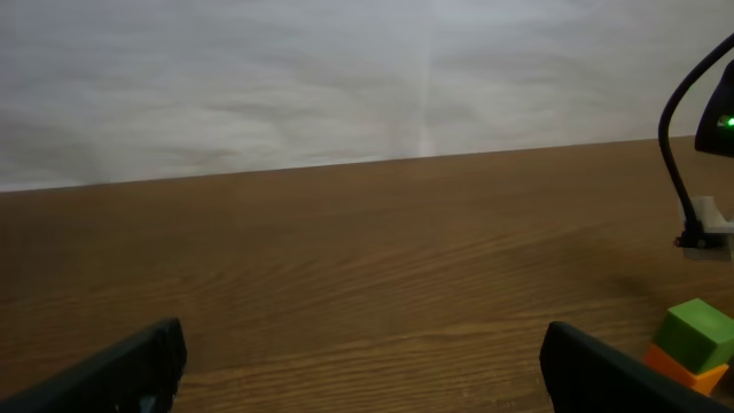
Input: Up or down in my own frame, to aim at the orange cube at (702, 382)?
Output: Down
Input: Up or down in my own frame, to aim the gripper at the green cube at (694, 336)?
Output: Down
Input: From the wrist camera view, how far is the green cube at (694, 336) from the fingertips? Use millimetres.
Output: 230 millimetres
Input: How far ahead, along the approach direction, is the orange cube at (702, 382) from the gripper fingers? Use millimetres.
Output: 94 millimetres
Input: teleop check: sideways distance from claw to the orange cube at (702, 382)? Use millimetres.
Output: 200 millimetres to the right
